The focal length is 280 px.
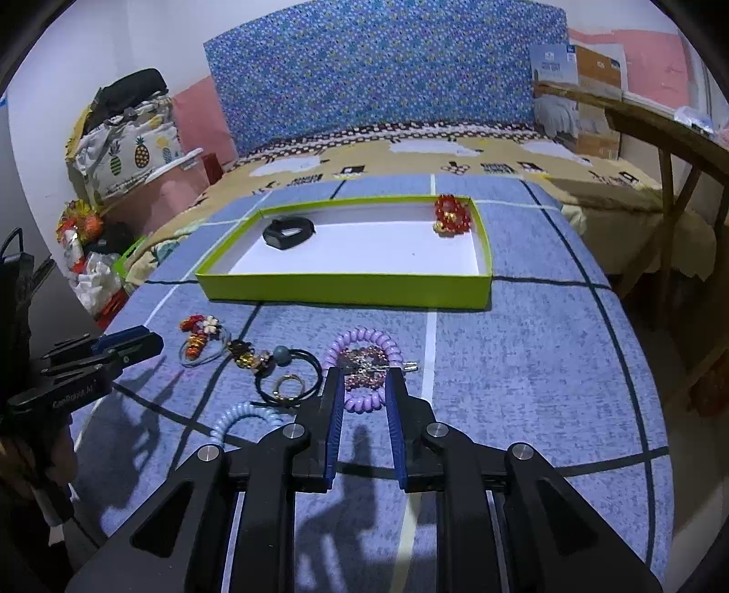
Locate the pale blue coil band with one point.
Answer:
(246,417)

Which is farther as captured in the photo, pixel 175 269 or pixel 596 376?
pixel 175 269

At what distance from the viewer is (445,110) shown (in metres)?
1.12

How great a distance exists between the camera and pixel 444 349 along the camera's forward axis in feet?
0.61

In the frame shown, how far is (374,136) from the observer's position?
1.12m

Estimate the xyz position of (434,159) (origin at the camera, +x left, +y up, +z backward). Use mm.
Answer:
(-218, 444, -750)

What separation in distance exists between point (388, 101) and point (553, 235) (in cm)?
128.6

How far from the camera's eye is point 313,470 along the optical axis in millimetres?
65

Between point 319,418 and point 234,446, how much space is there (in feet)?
0.36

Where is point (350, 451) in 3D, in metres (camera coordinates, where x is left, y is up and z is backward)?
(0.007, -0.082, -0.144)

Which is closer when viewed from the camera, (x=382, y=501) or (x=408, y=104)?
(x=382, y=501)

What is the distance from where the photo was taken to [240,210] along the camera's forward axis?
46.8 cm

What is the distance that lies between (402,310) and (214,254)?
0.22 metres

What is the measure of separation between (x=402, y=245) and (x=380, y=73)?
1.31m

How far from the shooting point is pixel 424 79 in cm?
101.7

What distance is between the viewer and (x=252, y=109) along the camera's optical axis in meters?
1.18

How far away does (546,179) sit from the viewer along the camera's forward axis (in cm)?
57.0

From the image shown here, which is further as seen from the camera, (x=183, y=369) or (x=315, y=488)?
(x=183, y=369)
